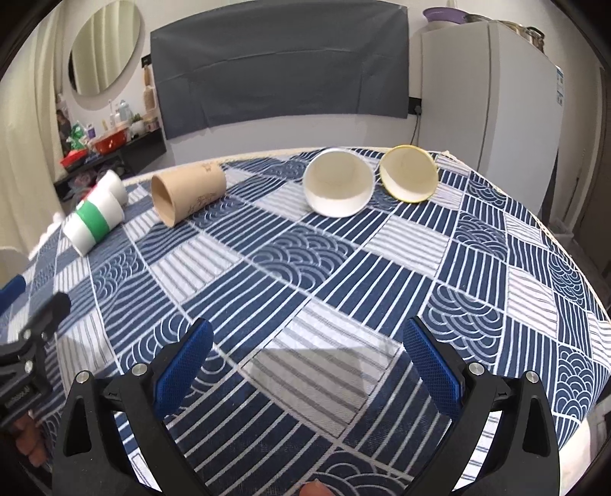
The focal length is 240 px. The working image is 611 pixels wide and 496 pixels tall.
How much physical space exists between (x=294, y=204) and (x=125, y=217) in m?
0.280

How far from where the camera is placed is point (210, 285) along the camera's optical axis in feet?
0.603

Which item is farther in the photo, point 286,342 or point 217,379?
point 286,342

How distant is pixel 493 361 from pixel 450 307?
58mm

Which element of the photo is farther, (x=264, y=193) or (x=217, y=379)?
(x=264, y=193)

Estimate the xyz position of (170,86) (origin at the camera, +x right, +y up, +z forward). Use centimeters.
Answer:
(-61.8, 76.3, 73.6)

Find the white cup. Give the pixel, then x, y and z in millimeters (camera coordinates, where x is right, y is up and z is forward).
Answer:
(338, 183), at (37, 77, 252)

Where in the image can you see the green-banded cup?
(94,225)

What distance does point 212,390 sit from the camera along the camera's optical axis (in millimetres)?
117

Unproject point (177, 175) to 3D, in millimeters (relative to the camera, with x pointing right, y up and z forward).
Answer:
(-148, 91, 233)

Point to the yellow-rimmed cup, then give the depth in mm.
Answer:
(409,177), 271 mm

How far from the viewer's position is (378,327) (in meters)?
0.149

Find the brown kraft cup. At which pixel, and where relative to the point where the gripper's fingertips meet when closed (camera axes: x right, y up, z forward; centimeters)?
(187,193), offset (-13.6, 10.5, 11.0)

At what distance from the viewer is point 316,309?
164mm

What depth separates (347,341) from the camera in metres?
0.143

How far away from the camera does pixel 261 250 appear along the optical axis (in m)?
0.216

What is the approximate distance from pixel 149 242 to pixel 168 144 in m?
0.996

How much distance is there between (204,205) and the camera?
276mm

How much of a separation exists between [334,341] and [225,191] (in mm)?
246

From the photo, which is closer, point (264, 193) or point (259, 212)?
point (259, 212)

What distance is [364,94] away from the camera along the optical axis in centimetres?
83.1
